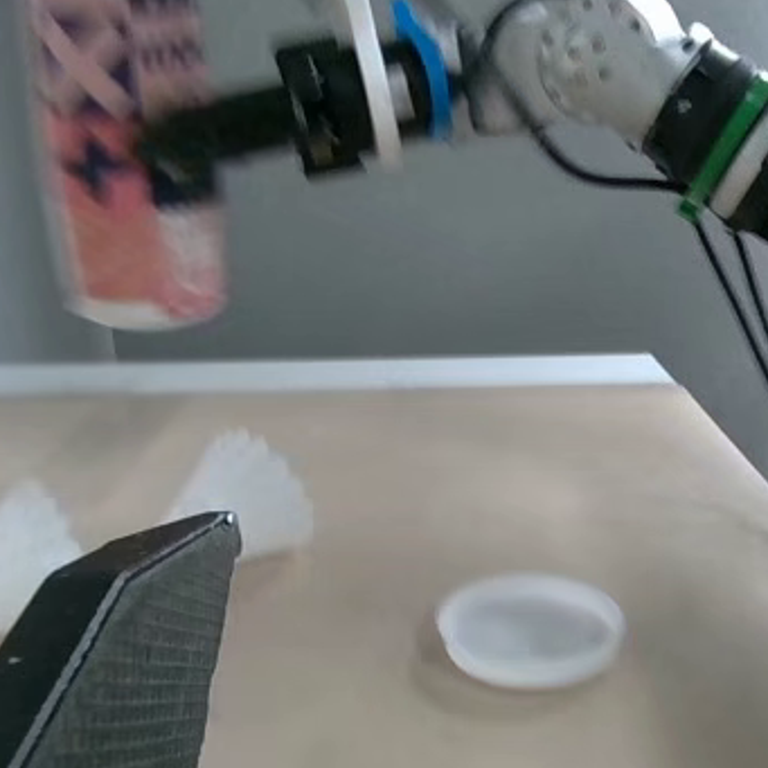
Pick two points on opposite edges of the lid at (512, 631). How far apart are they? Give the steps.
Physical size ≈ 7.1 cm
Edges: (438, 631), (624, 631)
Size in pixels = 624 - 438 = 186 px
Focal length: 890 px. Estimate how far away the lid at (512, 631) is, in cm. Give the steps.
Distance from the camera = focal length * physical size / size in pixels = 890 * 7.1 / 186 = 34.0 cm
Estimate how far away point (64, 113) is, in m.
0.368
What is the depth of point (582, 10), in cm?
39.1
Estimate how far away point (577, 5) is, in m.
0.391
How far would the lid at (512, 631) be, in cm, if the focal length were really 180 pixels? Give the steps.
Distance from the camera = focal length * physical size / size in pixels = 180 * 7.1 / 186 = 6.9 cm
